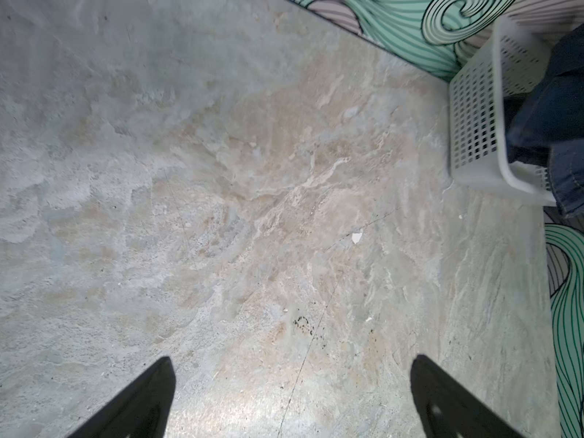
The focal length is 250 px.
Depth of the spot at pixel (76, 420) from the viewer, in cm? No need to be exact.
About 22 cm.
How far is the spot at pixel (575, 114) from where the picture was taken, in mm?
About 319 mm.
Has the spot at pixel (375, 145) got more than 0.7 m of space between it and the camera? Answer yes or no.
No.
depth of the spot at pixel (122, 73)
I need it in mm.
About 265 mm.
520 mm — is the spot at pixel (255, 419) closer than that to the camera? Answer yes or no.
Yes.
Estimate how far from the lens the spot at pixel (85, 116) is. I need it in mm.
About 247 mm.
